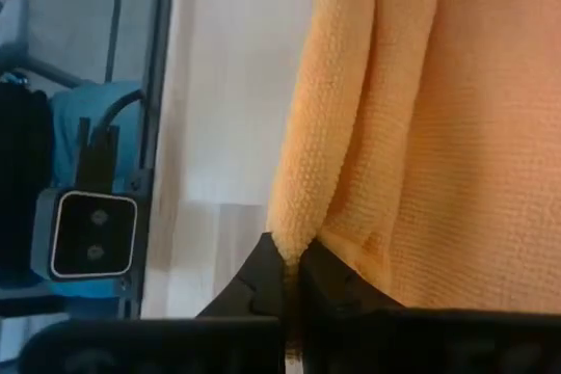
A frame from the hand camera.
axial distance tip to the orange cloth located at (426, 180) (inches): 0.5
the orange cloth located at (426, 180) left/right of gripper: right
